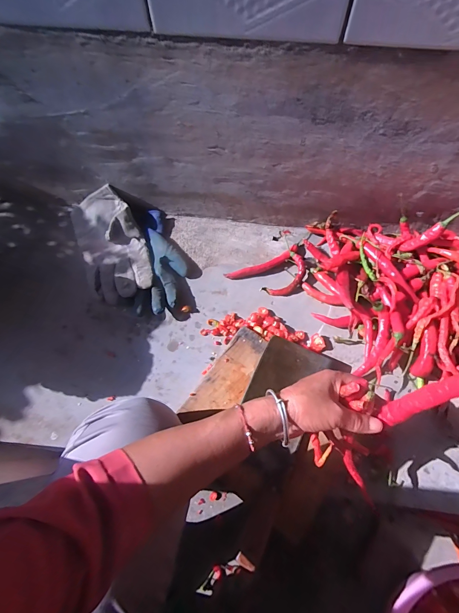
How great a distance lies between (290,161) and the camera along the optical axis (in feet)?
1.564

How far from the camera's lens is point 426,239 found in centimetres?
50.2

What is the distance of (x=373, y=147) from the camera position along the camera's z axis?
43.4cm

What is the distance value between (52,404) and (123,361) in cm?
13.7

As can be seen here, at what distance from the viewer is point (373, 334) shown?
506 mm

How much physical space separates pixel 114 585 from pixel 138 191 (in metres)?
0.580

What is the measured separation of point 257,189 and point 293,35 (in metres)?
0.226

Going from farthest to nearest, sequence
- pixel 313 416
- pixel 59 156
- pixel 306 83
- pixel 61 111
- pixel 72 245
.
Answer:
pixel 72 245 > pixel 59 156 > pixel 61 111 > pixel 306 83 > pixel 313 416

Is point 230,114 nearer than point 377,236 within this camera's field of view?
Yes

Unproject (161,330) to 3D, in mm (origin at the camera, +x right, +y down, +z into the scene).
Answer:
(-123, 43, 557)

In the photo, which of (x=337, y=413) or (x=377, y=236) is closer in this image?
(x=337, y=413)

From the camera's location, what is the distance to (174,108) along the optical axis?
1.403 feet

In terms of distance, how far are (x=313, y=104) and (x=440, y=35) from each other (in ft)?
0.451

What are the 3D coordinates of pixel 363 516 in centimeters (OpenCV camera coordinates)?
(28.0, 43.8, 64.7)

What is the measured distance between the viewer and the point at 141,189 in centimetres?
58.5

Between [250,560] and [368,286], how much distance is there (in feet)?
1.458

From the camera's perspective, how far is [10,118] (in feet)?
1.610

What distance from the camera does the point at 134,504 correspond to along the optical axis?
27.4 centimetres

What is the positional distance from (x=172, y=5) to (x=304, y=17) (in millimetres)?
140

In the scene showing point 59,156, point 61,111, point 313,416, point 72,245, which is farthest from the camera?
point 72,245

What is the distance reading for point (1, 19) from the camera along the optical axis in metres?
0.371

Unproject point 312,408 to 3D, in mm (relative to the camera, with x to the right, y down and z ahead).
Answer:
(85, 104, 316)

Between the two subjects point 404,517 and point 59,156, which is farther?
point 404,517
